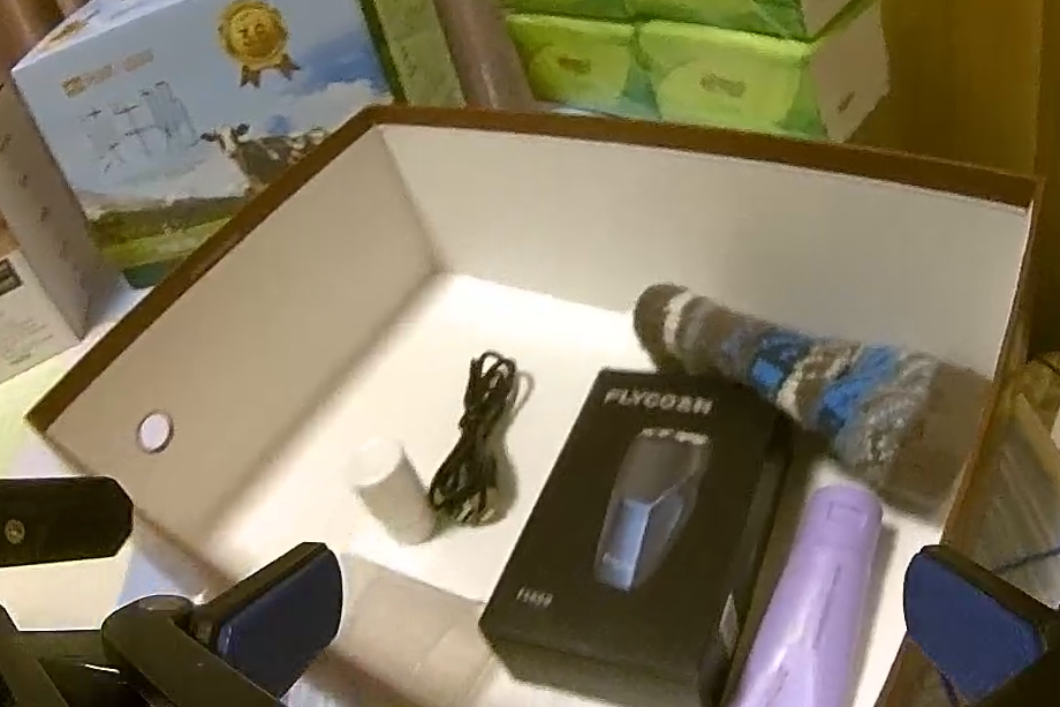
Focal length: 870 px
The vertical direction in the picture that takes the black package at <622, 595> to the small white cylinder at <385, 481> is up.
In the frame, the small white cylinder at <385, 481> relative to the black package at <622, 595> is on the left.
